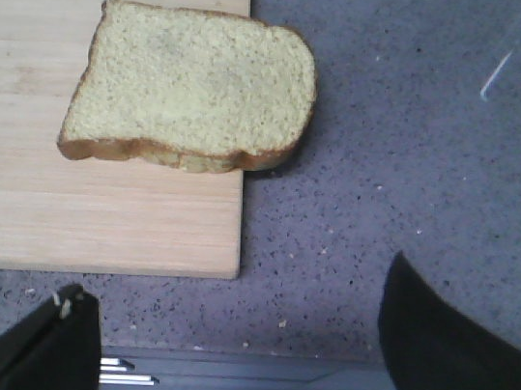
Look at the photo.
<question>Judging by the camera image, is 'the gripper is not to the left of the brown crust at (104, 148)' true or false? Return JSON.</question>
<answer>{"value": "true"}</answer>
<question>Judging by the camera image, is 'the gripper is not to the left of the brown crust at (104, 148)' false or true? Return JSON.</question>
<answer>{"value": "true"}</answer>
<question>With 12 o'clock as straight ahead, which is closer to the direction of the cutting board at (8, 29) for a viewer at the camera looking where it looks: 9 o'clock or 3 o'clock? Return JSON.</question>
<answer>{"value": "9 o'clock"}</answer>
